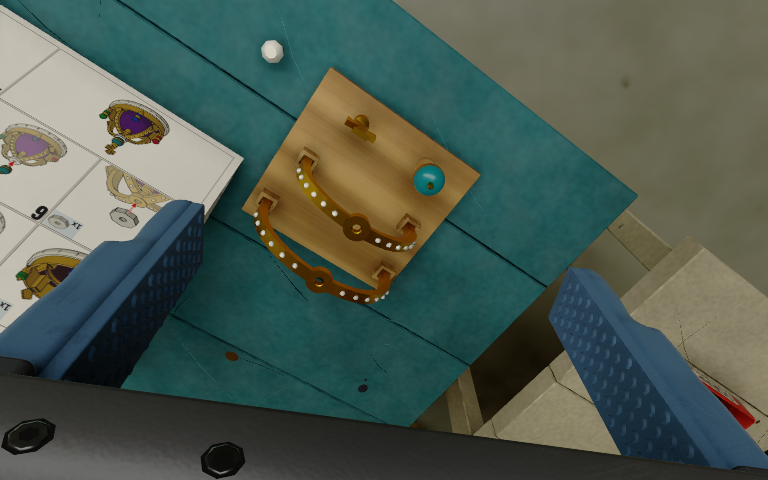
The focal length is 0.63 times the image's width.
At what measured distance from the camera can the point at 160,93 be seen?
1.776 ft

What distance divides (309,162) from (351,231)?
105 mm

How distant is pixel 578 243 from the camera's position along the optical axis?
0.631 metres

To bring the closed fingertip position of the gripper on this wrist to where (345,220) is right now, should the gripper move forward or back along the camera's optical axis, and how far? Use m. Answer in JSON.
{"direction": "forward", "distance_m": 0.340}

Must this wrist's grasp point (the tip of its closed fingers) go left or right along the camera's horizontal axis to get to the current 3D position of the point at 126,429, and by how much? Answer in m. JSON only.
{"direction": "left", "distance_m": 0.030}

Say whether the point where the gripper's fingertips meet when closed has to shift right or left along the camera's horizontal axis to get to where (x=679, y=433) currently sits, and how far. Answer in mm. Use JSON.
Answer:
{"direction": "right", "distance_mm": 57}

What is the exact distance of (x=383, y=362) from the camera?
712 mm

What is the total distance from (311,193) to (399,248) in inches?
4.29

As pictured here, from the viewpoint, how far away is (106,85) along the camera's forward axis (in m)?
0.519

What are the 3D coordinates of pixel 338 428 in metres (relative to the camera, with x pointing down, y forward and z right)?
(0.024, 0.062, -0.006)

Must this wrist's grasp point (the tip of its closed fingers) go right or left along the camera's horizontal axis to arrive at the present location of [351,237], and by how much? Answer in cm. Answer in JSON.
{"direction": "left", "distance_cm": 3.4}

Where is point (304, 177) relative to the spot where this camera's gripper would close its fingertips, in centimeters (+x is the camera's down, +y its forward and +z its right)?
(-7.2, 35.7, -8.3)

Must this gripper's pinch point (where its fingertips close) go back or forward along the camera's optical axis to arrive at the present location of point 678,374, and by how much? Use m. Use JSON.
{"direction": "back", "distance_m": 0.042}

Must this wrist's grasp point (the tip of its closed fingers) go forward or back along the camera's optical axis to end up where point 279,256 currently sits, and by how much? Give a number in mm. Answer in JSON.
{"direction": "forward", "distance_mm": 360}

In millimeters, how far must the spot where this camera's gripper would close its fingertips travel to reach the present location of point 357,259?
477

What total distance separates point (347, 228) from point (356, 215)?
16mm

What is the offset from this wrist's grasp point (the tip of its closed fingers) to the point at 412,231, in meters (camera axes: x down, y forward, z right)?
(-0.017, 0.426, 0.032)

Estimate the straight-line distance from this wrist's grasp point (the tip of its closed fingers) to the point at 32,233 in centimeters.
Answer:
40.8

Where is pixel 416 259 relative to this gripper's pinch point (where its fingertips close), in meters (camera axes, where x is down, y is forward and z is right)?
(0.018, 0.486, 0.041)

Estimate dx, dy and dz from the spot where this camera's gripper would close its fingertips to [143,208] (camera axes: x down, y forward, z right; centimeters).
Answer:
(-3.8, 33.2, -23.7)
